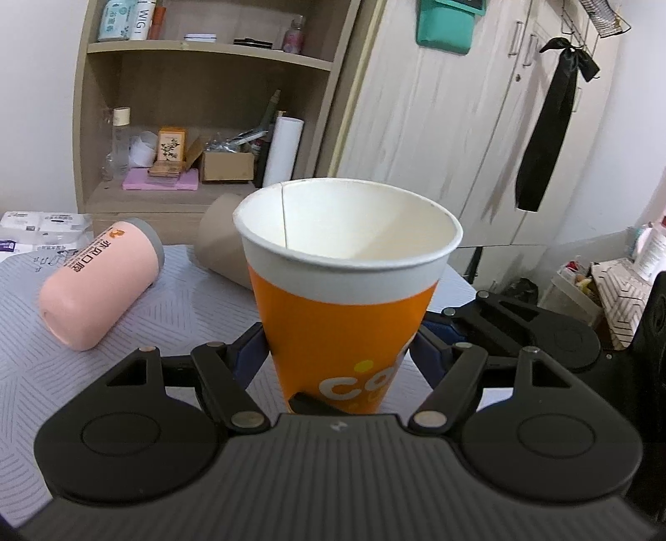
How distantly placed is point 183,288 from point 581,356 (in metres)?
0.297

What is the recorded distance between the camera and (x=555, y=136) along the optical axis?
1.873 ft

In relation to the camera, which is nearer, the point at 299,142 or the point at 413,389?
the point at 413,389

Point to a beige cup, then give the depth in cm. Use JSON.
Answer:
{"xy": [222, 246], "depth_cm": 24.9}

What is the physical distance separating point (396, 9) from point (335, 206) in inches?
19.52

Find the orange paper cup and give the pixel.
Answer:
[347,291]

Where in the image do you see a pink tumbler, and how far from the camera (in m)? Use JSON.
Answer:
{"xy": [97, 285], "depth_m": 0.165}

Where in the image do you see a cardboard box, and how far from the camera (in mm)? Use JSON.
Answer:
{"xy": [227, 166], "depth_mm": 636}

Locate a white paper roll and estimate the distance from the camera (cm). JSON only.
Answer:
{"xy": [283, 151], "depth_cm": 61.9}

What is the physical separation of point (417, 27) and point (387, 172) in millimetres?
303

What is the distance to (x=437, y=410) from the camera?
2.43 inches

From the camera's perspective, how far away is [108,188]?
519 millimetres

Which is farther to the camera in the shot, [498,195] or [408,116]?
[498,195]

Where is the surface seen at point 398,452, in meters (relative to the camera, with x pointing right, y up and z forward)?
(0.012, -0.037, 0.050)

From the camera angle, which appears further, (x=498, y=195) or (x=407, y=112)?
(x=498, y=195)

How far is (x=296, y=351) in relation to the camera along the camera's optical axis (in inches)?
4.12

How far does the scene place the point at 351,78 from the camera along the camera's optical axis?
48.7 cm

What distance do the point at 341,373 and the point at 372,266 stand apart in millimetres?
47

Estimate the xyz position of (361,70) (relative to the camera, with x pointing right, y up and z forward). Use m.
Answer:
(0.044, 0.326, 0.470)

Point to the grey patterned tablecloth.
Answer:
(37, 366)

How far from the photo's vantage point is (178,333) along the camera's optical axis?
21.5cm

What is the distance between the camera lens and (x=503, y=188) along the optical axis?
77.6 centimetres

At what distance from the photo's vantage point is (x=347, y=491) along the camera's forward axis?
0.134 feet
